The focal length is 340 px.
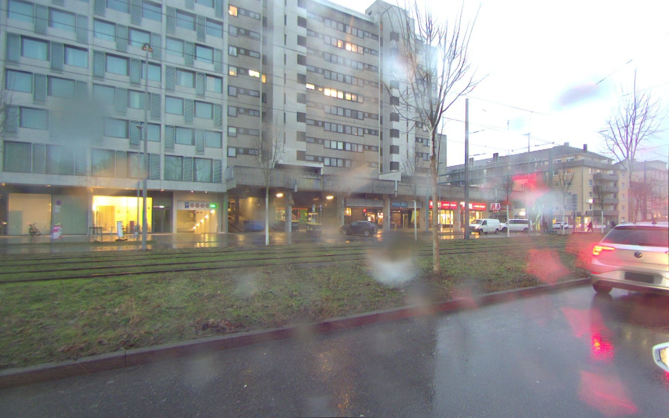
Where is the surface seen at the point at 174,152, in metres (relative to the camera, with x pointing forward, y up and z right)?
(33.79, 5.57, -15.97)

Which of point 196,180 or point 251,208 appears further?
point 251,208

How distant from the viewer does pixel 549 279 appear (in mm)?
7246

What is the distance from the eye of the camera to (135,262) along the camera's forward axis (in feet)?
30.0

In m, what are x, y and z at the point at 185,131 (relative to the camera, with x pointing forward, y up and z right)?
(35.91, 8.08, -15.85)

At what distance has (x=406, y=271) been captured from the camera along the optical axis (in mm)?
7945

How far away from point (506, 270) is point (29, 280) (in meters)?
10.1

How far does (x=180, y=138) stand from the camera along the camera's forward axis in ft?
117

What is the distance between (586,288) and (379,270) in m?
4.11

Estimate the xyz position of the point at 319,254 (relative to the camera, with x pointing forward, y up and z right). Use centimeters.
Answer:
(1146, -138, -58)

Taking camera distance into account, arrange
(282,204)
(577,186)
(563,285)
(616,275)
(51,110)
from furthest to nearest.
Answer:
(577,186)
(282,204)
(51,110)
(563,285)
(616,275)

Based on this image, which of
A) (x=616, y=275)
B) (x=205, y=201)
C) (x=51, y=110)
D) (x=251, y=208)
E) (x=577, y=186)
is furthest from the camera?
(x=577, y=186)

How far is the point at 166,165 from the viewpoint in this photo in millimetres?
33813

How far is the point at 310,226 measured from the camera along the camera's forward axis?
3498 cm

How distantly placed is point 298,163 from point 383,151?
809 inches

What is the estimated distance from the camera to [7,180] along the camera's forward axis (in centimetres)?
2804

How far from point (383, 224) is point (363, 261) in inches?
1535

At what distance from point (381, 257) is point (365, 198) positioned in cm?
3596

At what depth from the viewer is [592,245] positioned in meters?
6.53

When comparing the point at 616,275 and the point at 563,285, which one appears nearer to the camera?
the point at 616,275

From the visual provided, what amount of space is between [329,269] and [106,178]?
101 feet

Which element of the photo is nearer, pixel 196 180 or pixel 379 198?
pixel 196 180

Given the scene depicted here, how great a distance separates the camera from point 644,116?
12.5 m
